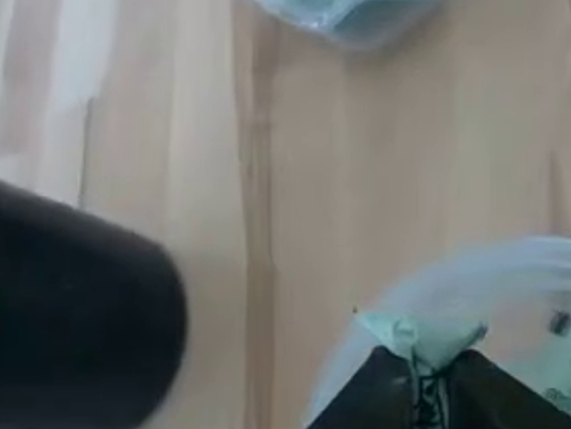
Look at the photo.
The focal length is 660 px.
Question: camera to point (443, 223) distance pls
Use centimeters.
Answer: 21.2 centimeters.

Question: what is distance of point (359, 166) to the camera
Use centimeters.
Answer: 23.8 centimeters.

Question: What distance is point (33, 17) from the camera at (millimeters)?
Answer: 396 millimeters.

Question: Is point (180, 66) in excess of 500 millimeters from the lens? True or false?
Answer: False.

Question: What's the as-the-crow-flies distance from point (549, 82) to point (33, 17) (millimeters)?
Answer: 301 millimeters.

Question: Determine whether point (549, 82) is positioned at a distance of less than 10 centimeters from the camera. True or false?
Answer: False.

